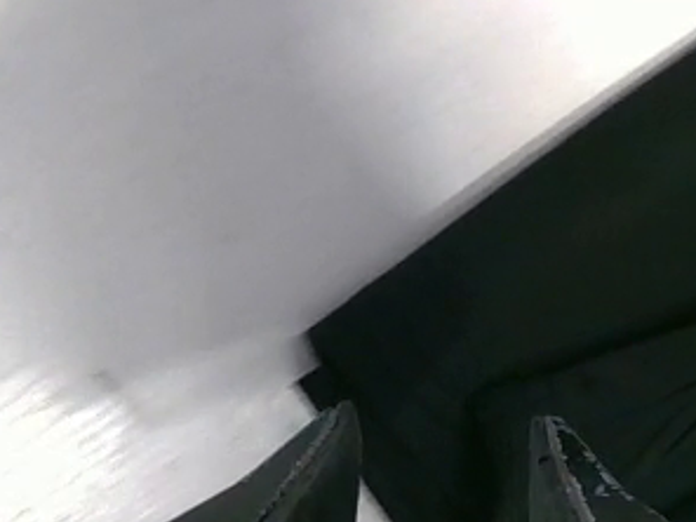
Let me know the depth of point 88,344.
Answer:
Maybe 16.3 cm.
Say the depth of point 415,123.
Answer:
Its depth is about 16.8 cm.
If I'm looking through this camera, how far away is point 356,445?
Answer:
14.7 cm from the camera.
Report the depth value at point 201,67.
Answer:
Somewhere near 15.5 cm.
What's the depth to point 158,238?
Answer:
Close to 16.1 cm.
What's the distance from my viewpoint to point 135,407?
Answer:
16.9 cm.
i need the depth for point 205,478
Answer:
17.7 cm or so.
I need the actual distance from point 135,407 to point 88,344, not the on-screen one.
Answer:
It's about 1.5 cm.
